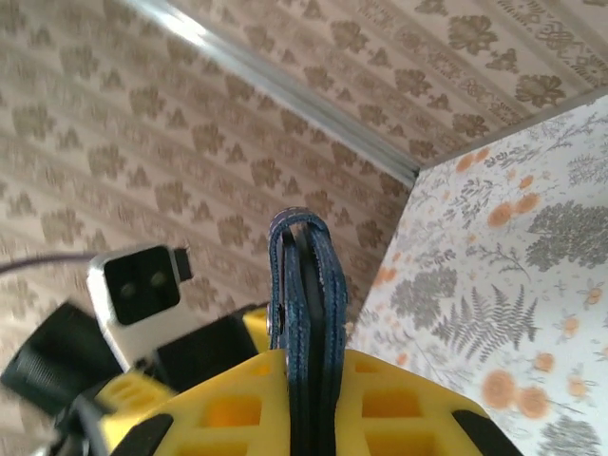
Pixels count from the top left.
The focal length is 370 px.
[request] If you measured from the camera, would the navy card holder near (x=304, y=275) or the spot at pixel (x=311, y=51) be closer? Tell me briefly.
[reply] Closer: the navy card holder near (x=304, y=275)
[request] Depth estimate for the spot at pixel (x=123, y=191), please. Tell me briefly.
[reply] Estimated at 27.5in.
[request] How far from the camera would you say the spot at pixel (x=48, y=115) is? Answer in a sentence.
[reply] It's roughly 26.6in from the lens.
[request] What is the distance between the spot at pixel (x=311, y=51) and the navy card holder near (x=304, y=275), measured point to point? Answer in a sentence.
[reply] It's about 27.5in.
